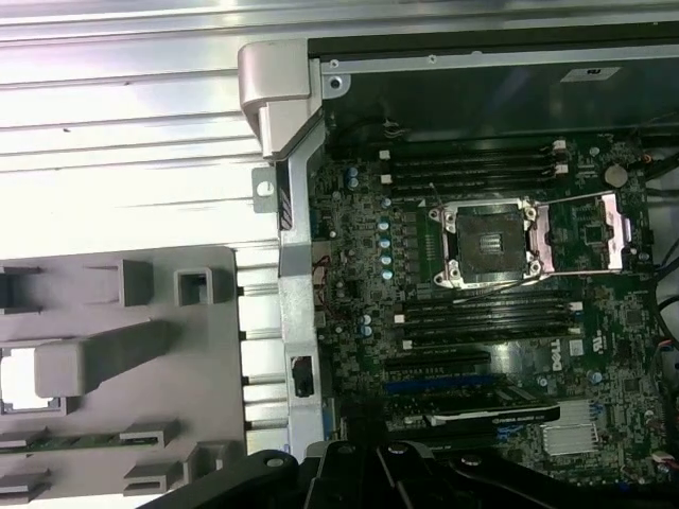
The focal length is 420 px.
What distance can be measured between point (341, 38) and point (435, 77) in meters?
0.055

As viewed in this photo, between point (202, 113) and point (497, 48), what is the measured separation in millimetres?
264

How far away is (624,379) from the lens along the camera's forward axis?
0.359 m

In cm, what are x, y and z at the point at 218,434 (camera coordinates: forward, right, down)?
(36.3, -10.6, 15.2)

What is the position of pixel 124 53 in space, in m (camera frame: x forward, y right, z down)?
(0.378, -0.196, -0.188)

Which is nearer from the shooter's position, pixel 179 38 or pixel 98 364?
pixel 98 364

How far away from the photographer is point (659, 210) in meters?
0.380

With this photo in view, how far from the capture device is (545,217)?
13.84 inches

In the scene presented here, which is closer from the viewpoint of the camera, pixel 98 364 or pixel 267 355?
pixel 98 364

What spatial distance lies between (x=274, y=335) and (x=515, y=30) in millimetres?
286

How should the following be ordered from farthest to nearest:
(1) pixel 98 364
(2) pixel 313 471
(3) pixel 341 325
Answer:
(3) pixel 341 325
(1) pixel 98 364
(2) pixel 313 471

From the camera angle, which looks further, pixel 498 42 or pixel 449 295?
pixel 449 295

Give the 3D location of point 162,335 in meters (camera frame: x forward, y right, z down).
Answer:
(0.359, -0.152, 0.065)

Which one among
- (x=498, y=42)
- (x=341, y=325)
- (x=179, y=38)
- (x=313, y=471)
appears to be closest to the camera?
(x=313, y=471)

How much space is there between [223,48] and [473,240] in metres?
0.283

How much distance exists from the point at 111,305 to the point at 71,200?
102 millimetres

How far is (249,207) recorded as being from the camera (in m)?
0.376

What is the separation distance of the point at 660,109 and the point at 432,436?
0.317 m

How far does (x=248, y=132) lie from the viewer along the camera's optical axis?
14.91 inches

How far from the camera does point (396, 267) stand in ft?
1.175

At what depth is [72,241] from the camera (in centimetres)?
37.0

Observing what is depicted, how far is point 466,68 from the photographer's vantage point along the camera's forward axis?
215 millimetres

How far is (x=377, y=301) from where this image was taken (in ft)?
1.170
